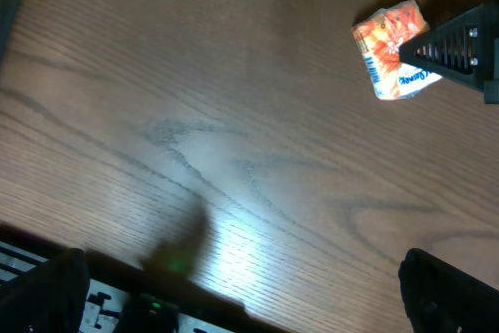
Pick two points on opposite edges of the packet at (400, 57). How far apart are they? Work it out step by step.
Physical size ≈ 7.9 cm
Edges: (382, 9), (414, 93)
Size in the image = sqrt((414 - 382)^2 + (93 - 9)^2) = 90 px
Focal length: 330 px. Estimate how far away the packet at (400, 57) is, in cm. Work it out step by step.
Depth = focal length * physical size / size in the image = 330 * 7.9 / 90 = 29.0 cm
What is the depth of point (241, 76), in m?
0.316
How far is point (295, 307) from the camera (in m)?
0.368
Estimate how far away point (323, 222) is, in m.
0.345
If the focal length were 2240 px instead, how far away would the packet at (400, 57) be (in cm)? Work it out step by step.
Depth = focal length * physical size / size in the image = 2240 * 7.9 / 90 = 196.6 cm
